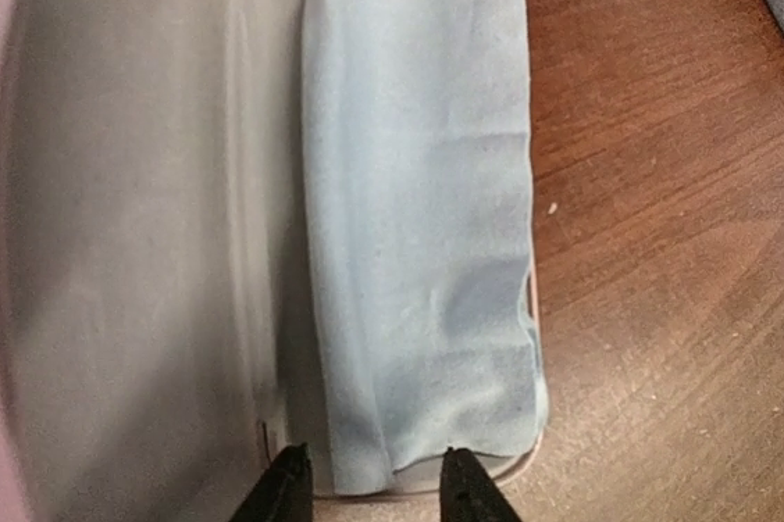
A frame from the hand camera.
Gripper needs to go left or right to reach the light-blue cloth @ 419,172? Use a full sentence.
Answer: Relative to my fingers, the light-blue cloth @ 419,172 is on my right.
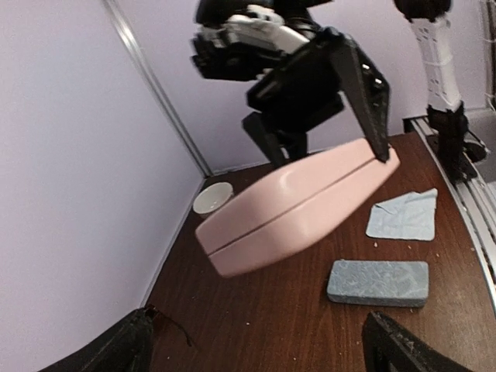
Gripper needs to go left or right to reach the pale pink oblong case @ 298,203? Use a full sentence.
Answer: Relative to my fingers, the pale pink oblong case @ 298,203 is on my right.
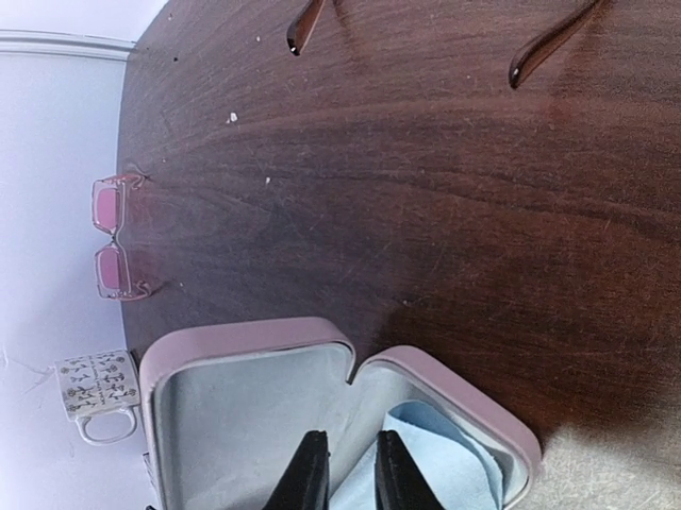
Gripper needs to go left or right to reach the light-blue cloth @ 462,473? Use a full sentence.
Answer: Relative to my fingers, the light-blue cloth @ 462,473 is on my right.
